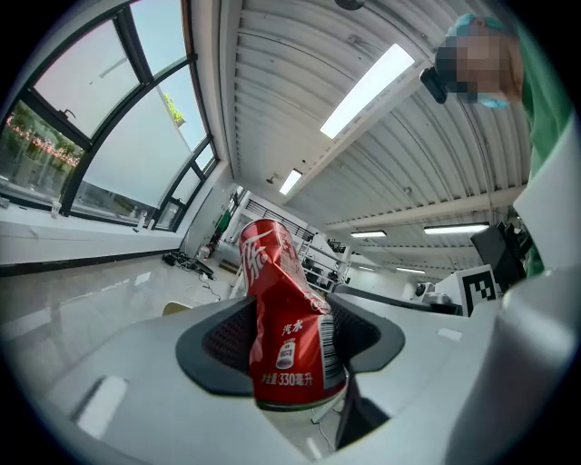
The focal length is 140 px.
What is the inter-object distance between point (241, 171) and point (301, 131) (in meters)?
2.798

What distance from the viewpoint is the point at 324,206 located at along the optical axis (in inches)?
151.80

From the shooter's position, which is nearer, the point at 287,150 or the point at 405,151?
the point at 405,151

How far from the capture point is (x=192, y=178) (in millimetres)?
2520

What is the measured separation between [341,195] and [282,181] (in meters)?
1.583

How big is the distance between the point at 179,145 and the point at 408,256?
22.567ft

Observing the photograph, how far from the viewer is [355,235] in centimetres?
382.7

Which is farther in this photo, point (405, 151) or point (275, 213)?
point (275, 213)

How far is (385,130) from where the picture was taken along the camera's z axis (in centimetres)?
121.8

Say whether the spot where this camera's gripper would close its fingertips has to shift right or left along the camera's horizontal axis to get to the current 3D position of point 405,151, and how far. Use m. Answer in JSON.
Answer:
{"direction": "right", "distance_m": 1.475}

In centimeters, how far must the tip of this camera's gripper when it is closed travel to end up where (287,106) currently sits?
223.6

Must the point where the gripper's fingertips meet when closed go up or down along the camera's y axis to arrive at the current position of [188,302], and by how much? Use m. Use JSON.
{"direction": "down", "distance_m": 0.824}

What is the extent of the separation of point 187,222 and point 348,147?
357.2 cm

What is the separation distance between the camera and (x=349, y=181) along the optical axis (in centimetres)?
241.7

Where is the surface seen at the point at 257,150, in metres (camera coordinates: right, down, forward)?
(-0.700, -1.787, 2.732)

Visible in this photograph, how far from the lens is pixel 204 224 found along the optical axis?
2925 millimetres

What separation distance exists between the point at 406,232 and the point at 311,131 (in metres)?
3.242

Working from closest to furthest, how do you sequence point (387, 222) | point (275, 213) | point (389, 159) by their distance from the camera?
point (389, 159) → point (387, 222) → point (275, 213)

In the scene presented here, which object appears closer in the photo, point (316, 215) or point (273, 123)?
point (273, 123)

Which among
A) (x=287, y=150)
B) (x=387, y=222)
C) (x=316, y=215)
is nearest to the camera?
(x=287, y=150)

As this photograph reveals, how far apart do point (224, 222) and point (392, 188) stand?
15.610ft

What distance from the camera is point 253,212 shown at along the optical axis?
18.614 ft

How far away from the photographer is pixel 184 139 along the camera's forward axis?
5.490 ft

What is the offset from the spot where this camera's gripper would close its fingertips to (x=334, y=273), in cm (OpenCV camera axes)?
(166.2, 151.5, 469.8)

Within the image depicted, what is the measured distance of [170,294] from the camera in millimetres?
1266

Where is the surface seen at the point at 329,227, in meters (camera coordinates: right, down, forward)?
(1.443, -0.137, 4.746)

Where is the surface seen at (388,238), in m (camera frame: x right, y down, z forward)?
(3.030, 0.215, 3.642)
